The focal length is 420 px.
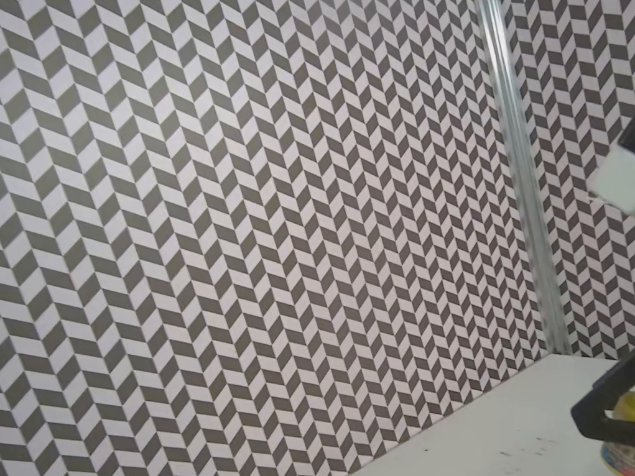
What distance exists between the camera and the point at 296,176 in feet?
2.055

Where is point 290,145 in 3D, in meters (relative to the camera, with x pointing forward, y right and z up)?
(0.626, -0.032, 0.116)

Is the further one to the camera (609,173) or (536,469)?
(536,469)

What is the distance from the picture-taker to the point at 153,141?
0.552 meters

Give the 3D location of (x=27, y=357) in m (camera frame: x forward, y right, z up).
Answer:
(0.475, -0.319, -0.128)

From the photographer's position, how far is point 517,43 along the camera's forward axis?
75.9cm

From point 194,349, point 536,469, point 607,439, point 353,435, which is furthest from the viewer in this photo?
point 353,435

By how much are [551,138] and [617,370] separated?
25.93 inches

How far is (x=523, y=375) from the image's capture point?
27.47 inches

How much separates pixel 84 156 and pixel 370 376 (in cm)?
46.9

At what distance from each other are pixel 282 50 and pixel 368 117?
15.3cm

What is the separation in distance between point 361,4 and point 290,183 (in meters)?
0.288

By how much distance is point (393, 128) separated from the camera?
70.2 cm

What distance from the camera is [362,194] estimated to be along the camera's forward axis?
668 millimetres

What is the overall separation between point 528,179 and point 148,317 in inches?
26.87

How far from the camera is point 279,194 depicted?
0.613m

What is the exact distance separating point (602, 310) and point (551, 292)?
0.091 metres

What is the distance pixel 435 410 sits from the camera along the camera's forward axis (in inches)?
26.71

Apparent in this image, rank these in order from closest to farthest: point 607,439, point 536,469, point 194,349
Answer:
1. point 607,439
2. point 536,469
3. point 194,349

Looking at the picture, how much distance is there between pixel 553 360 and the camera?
0.723 metres

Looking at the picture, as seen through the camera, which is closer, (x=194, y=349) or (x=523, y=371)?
(x=194, y=349)

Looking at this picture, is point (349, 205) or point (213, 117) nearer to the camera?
point (213, 117)

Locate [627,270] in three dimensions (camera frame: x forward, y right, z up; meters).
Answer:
(0.661, 0.522, -0.049)
